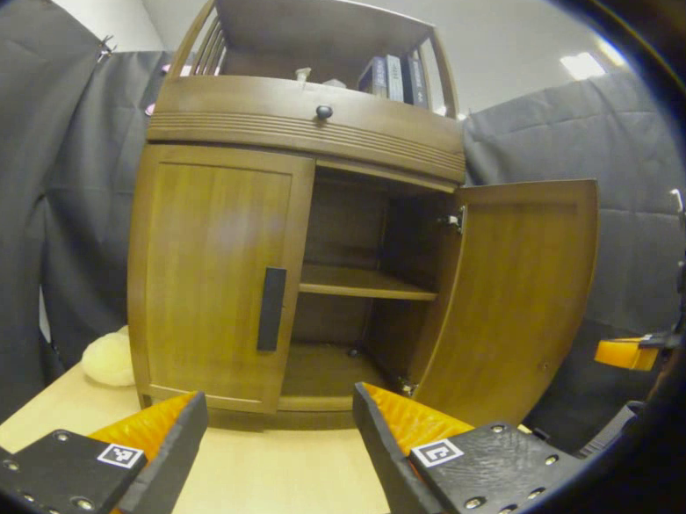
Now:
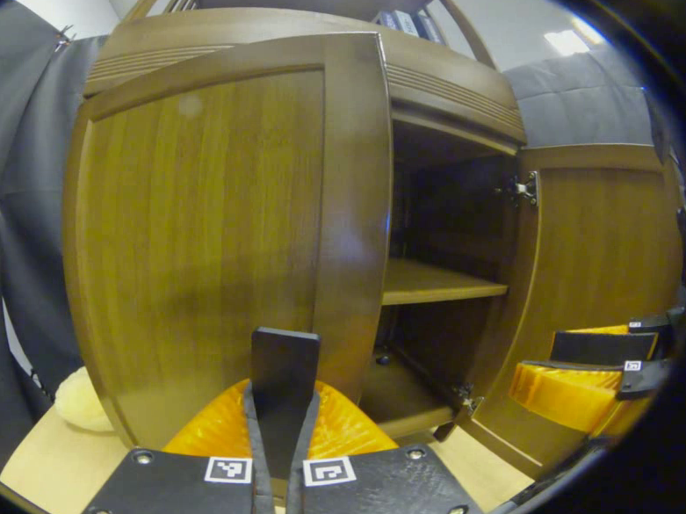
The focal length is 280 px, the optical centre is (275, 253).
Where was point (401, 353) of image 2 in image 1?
[366, 347]
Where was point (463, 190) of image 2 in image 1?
[419, 217]
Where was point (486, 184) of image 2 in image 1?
[432, 214]
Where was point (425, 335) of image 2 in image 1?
[384, 333]
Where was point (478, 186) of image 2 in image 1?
[428, 214]
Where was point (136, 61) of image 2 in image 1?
[184, 122]
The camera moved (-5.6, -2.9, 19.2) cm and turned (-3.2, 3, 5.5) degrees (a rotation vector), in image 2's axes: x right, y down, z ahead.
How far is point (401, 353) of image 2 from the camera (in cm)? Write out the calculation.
Same point in image 1: (366, 347)
Lens distortion: too large to triangulate
Depth by eye ~ 64.0 cm
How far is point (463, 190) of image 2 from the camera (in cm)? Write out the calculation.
Same point in image 1: (419, 217)
Lens distortion: too large to triangulate
Depth by eye ~ 44.9 cm
